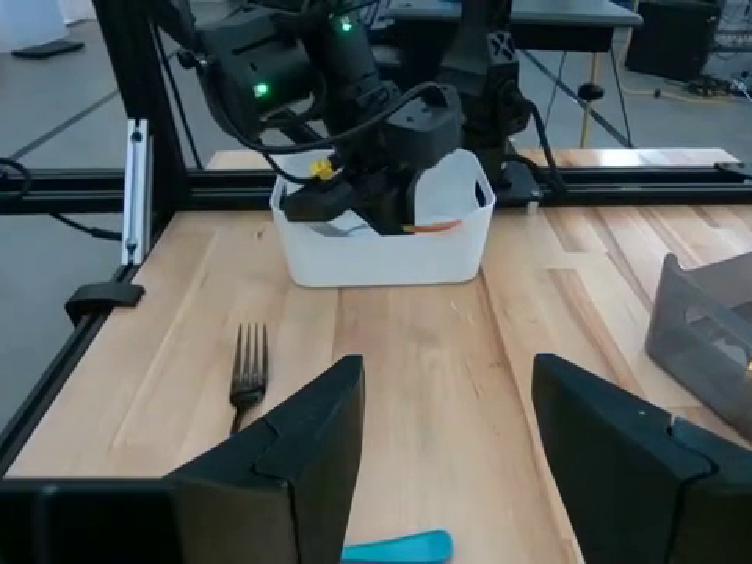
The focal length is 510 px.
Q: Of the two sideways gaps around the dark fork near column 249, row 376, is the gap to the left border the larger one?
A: no
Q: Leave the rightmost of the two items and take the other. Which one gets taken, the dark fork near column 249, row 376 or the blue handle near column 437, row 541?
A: the dark fork
